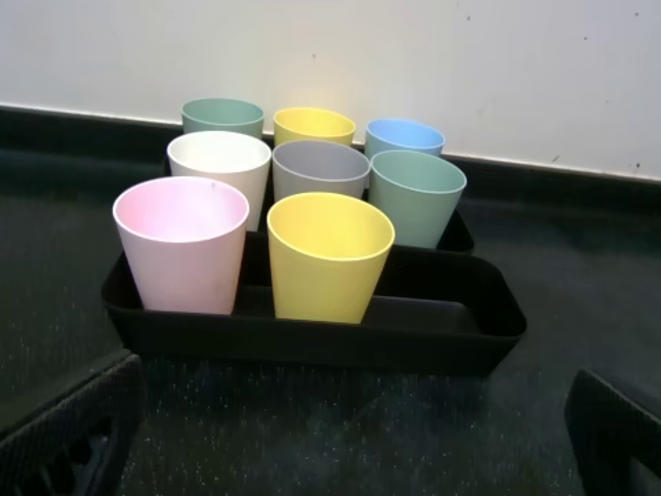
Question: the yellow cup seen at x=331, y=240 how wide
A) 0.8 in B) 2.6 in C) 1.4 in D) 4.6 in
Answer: B

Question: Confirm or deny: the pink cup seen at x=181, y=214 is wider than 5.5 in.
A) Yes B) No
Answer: B

